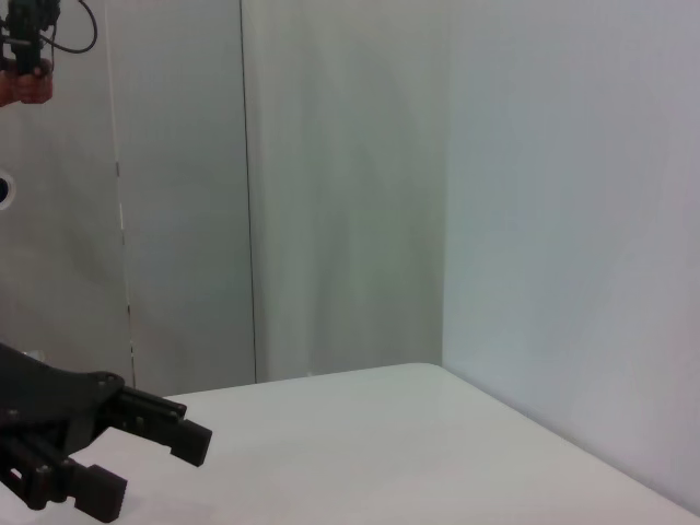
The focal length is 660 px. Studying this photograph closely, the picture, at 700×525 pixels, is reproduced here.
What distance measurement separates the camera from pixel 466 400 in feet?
2.248

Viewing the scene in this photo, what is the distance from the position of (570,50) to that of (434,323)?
39.4 centimetres

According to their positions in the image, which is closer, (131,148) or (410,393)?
(410,393)

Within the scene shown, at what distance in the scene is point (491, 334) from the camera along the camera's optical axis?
2.267 ft

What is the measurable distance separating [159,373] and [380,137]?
2.983ft

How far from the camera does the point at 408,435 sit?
1.979 feet

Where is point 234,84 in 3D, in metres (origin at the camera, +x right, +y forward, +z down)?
(-0.265, 1.439, -0.389)

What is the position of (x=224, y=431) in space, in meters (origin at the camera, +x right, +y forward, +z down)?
(-0.123, 0.615, 0.155)

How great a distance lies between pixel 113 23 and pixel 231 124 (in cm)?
29.9

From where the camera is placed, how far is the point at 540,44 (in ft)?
1.872

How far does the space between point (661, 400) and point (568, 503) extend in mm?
100

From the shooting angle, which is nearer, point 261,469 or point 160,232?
point 261,469

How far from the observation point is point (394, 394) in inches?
27.82

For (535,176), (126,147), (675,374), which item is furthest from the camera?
(126,147)

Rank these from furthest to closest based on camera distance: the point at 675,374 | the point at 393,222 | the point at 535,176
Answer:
the point at 393,222, the point at 535,176, the point at 675,374

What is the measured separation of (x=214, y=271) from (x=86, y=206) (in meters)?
0.305

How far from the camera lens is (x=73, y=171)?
1.387 meters

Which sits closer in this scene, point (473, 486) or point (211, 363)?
point (473, 486)

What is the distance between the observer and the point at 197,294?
1533 mm

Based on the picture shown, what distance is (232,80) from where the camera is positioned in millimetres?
1434

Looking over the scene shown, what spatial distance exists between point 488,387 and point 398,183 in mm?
310

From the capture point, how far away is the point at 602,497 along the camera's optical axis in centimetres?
48.3

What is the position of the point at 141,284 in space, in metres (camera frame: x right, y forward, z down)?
(-0.482, 1.486, 0.046)
